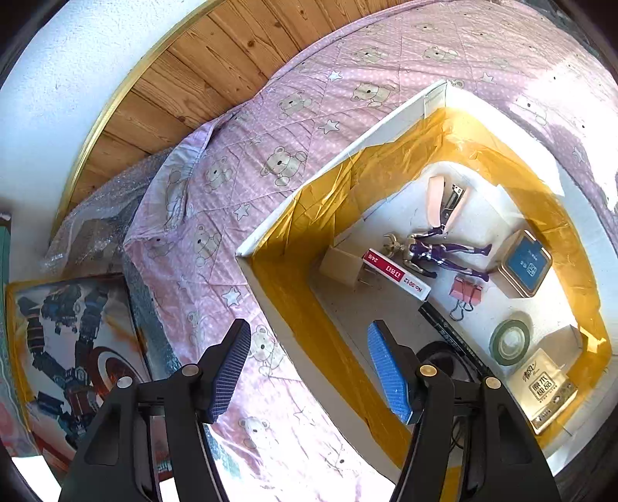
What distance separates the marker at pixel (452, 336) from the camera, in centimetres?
19.0cm from the camera.
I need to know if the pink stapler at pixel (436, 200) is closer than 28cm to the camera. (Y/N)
Y
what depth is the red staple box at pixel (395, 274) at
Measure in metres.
It's about 0.200m away.
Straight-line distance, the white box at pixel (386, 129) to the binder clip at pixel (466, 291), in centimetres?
It comes to 16.5cm.
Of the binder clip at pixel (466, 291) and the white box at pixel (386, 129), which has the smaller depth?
The white box.
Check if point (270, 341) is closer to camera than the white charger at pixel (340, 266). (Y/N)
N
